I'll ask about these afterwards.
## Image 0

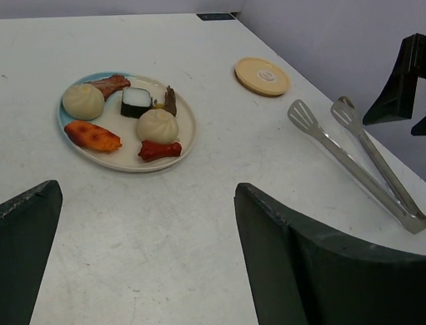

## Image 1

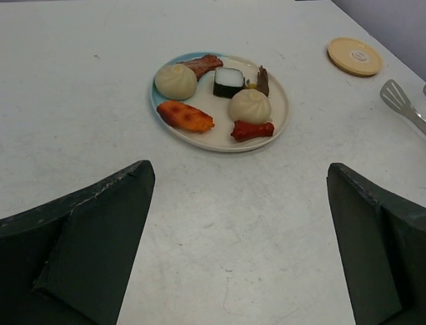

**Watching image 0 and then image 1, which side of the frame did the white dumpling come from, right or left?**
left

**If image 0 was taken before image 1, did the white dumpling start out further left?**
yes

